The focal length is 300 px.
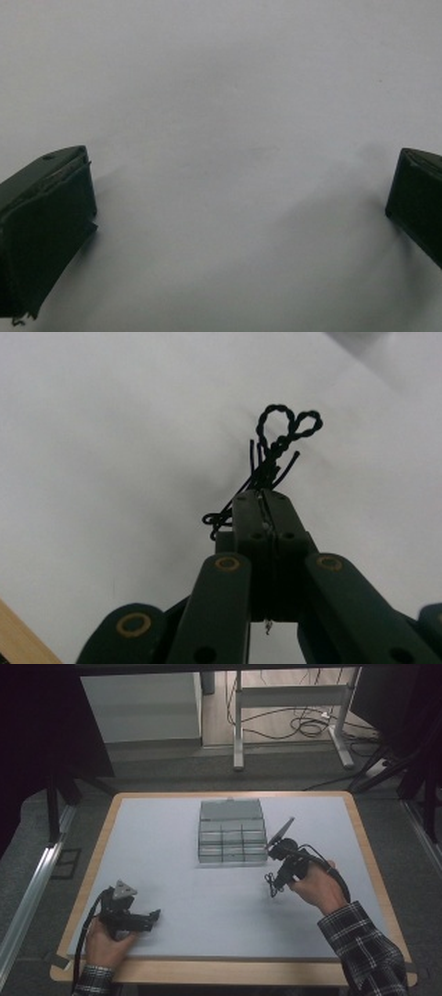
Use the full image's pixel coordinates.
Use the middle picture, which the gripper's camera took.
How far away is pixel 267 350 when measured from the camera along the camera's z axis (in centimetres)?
14.9

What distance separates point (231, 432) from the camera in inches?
6.12

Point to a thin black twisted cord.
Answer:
(279, 441)

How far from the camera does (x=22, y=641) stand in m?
0.187

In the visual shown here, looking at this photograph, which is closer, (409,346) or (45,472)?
(409,346)

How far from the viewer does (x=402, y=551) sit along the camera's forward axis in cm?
14.6

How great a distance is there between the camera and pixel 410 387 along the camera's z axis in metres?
0.140

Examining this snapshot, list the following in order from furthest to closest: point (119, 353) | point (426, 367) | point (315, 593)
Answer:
point (119, 353) > point (426, 367) > point (315, 593)

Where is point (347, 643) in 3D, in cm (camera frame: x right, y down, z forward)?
(2.2, 2.5, 5.1)

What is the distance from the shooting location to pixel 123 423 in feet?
0.542

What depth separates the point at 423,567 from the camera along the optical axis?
146mm

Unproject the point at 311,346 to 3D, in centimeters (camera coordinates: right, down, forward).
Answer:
(4.5, -7.5, 14.6)

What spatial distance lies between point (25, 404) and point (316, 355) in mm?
161

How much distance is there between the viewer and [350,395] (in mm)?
145

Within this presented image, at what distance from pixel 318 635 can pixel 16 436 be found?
189 mm

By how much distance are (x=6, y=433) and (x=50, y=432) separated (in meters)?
0.028

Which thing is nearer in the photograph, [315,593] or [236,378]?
[315,593]

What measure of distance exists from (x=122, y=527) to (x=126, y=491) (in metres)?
0.021
